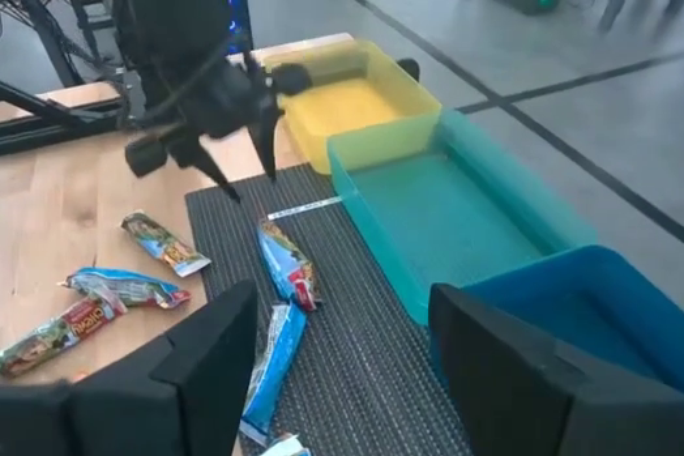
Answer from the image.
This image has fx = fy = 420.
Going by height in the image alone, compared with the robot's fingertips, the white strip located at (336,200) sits higher.
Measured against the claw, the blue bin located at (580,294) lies right.
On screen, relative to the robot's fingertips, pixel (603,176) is higher.
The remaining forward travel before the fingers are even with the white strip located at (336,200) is 42.6 centimetres.
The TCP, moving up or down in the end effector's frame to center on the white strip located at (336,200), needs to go 9.4 centimetres down.
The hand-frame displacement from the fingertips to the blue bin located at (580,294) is 26.2 centimetres right, 14.4 centimetres down and 26.8 centimetres forward.
